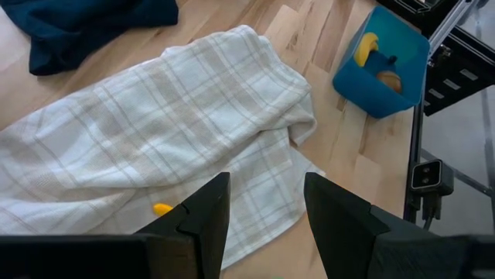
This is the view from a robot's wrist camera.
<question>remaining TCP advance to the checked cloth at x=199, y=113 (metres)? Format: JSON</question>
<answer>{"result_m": 0.207}</answer>
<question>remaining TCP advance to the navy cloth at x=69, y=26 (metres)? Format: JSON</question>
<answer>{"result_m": 0.218}</answer>
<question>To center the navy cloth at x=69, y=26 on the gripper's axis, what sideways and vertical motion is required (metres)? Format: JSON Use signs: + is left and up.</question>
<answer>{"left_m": 0.218, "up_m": 0.082}</answer>
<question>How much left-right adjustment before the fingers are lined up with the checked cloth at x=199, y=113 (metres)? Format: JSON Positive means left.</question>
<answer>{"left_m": 0.072}</answer>
